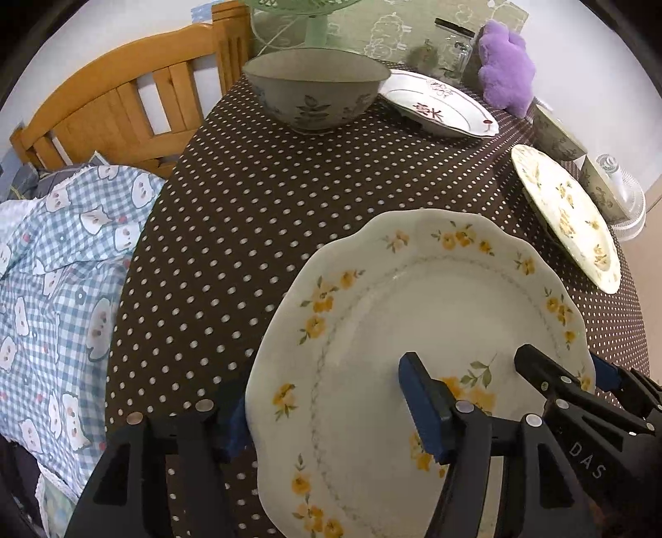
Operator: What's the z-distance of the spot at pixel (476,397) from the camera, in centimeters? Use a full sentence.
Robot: Looking through the camera, the spot at pixel (476,397) is about 11.1 centimeters away.
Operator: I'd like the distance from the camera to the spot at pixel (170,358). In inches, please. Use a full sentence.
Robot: The range from the camera to the spot at pixel (170,358) is 4.6 inches.
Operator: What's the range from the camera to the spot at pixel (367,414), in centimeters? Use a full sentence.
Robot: Looking through the camera, the spot at pixel (367,414) is about 10.3 centimeters away.
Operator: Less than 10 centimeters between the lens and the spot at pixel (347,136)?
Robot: nope
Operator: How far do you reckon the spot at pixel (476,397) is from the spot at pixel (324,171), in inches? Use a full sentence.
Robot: The distance separating the spot at pixel (476,397) and the spot at pixel (324,171) is roughly 7.2 inches.
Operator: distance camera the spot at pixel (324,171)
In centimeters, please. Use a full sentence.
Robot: Relative to the camera, the spot at pixel (324,171) sits at a depth of 17.9 centimeters.
